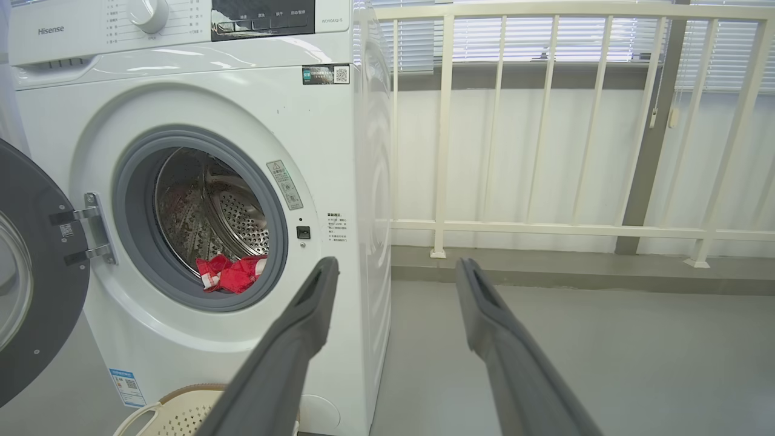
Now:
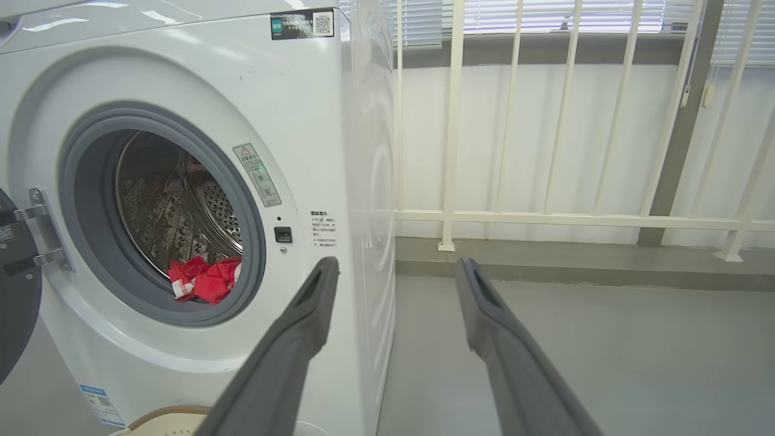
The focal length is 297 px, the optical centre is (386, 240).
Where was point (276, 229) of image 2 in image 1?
[298, 228]
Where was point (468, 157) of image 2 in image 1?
[458, 171]
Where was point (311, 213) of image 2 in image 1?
[328, 214]
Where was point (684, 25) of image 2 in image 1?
[648, 55]
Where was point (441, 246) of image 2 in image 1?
[432, 253]
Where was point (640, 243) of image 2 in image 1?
[618, 252]
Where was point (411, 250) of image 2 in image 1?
[405, 257]
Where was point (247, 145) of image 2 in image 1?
[278, 161]
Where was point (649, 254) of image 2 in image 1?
[625, 261]
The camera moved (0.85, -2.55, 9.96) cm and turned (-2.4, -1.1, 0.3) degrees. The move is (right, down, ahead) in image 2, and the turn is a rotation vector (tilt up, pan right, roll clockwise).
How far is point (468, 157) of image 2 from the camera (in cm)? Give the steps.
In image 1: (458, 171)
Lens distortion: small
Without the rotation = (458, 171) rotated by (2.4, 1.1, -0.3) degrees = (464, 157)
Disparity in x = 464 - 468 = -4 px, too small to triangulate
Depth ≈ 130.7 cm
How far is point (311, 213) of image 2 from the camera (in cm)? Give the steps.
In image 1: (328, 214)
Lens distortion: small
Without the rotation = (328, 214) rotated by (2.4, 1.1, -0.3) degrees = (333, 202)
Disparity in x = 333 - 311 = 22 px
Pixels from centre = 333 - 386 = -53 px
Depth = (focal length × move right - pixels from centre × move ahead) / disparity = (297 × 0.85 - (-53) × 9.96) / 22 = (252.45 - (-527.88)) / 22 = 780.33 / 22 = 35.5 cm
